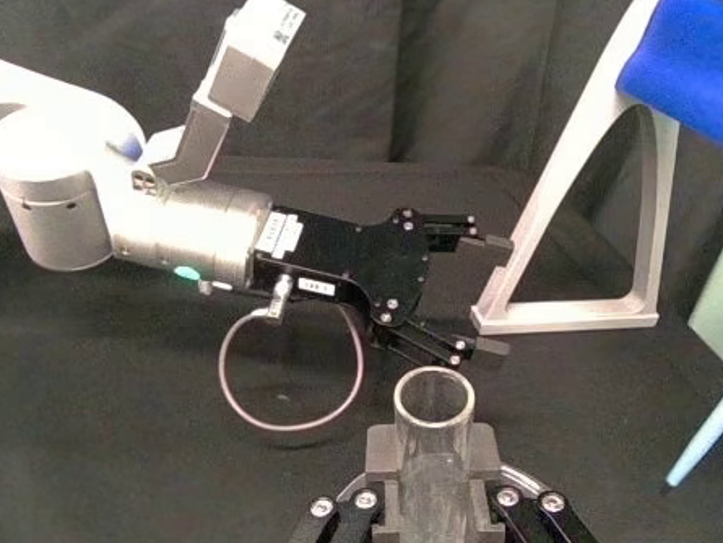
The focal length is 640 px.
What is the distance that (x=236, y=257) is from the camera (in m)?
0.36

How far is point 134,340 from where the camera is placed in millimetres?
472

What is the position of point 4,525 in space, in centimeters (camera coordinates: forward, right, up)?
(34.0, -18.3, -13.0)

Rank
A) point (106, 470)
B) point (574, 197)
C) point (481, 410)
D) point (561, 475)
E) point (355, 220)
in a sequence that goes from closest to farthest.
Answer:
point (106, 470) < point (561, 475) < point (481, 410) < point (355, 220) < point (574, 197)

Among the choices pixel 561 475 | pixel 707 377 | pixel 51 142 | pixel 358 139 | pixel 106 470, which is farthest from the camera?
pixel 358 139

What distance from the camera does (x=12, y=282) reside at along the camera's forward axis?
1.697 feet

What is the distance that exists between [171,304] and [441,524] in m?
0.41

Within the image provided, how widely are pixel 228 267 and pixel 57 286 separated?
0.23 metres

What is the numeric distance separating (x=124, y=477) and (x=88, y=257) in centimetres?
12.8

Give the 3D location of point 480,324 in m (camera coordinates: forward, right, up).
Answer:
(0.523, 0.097, -0.043)

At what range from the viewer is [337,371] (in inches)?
18.22

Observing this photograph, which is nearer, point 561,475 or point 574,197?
point 561,475

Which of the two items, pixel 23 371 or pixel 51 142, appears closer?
pixel 51 142

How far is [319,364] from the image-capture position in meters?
0.47

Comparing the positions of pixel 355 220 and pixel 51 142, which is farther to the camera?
pixel 355 220

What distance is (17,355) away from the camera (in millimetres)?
445

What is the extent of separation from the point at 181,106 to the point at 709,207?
71.5 cm

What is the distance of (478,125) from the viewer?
2.696ft

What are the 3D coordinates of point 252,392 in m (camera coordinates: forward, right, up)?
(0.437, -0.073, -0.081)

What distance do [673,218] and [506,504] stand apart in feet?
2.80

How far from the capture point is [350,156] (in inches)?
32.47

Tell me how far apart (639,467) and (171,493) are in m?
0.29

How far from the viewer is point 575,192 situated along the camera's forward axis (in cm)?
88.9
